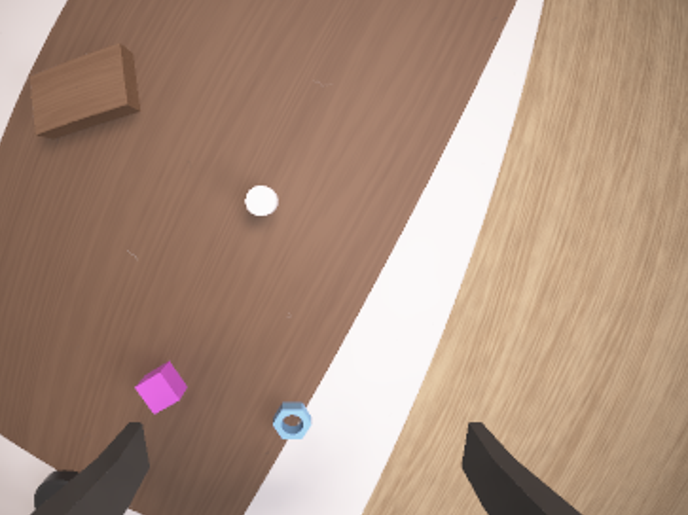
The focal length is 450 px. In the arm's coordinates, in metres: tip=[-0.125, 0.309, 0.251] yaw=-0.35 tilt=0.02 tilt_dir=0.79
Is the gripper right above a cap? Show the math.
Cap: at (262, 201)
Where the gripper would land: (303, 309)
Gap right in the image: about -0.026 m
Gap up in the image: about 0.078 m
Image right, in the arm's axes = (cos(yaw), sin(yaw)) = (cos(-0.35), sin(-0.35)) = (0.939, -0.343)
Image up, in the arm's axes = (-sin(yaw), cos(yaw)) = (0.343, 0.939)
Move = gap right * image right + gap up * image up = -0.026 * (0.939, -0.343) + 0.078 * (0.343, 0.939) = (0.002, 0.082) m
Goal = tip + move = (-0.125, 0.309) + (0.002, 0.082) = (-0.123, 0.391) m
Distance to move = sqrt(0.002^2 + 0.082^2) = 0.082 m
Lined up (within 0.02 m)? 0.082 >= 0.02, so no
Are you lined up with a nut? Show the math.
Nut: at (296, 411)
Where the gripper would land: (303, 309)
Gap right in the image: about -0.005 m
Gap up in the image: about -0.074 m
Image right, in the arm's axes = (cos(yaw), sin(yaw)) = (cos(-0.35), sin(-0.35)) = (0.939, -0.343)
Image up, in the arm's axes = (-sin(yaw), cos(yaw)) = (0.343, 0.939)
Move = gap right * image right + gap up * image up = -0.005 * (0.939, -0.343) + (-0.074) * (0.343, 0.939) = (-0.030, -0.068) m
Goal = tip + move = (-0.125, 0.309) + (-0.030, -0.068) = (-0.155, 0.241) m
Distance to move = sqrt((-0.030)^2 + (-0.068)^2) = 0.074 m
Lined up (within 0.02 m)? 0.074 >= 0.02, so no
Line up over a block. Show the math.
Block: at (162, 387)
Where the gripper would land: (303, 309)
Gap right in the image: about -0.102 m
Gap up in the image: about -0.052 m
Image right, in the arm's axes = (cos(yaw), sin(yaw)) = (cos(-0.35), sin(-0.35)) = (0.939, -0.343)
Image up, in the arm's axes = (-sin(yaw), cos(yaw)) = (0.343, 0.939)
Move = gap right * image right + gap up * image up = -0.102 * (0.939, -0.343) + (-0.052) * (0.343, 0.939) = (-0.114, -0.014) m
Goal = tip + move = (-0.125, 0.309) + (-0.114, -0.014) = (-0.239, 0.295) m
Distance to move = sqrt((-0.114)^2 + (-0.014)^2) = 0.115 m
Already lined up (within 0.02 m)? 0.115 >= 0.02, so no
